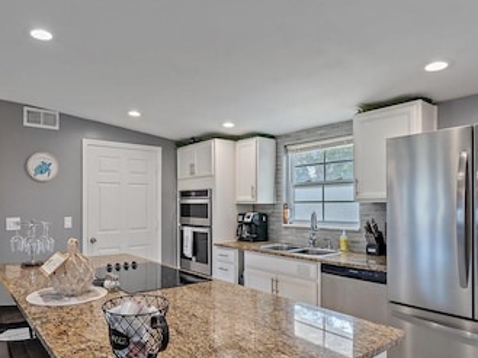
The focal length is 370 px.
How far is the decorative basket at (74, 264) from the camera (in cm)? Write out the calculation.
Endpoints: (71, 238), (71, 296)
Physical size ≈ 28.9 cm
Size in pixels = 296 − 238 = 58 px
Distance from the camera = focal length × physical size / size in pixels = 370 × 28.9 / 58 = 184.4 cm
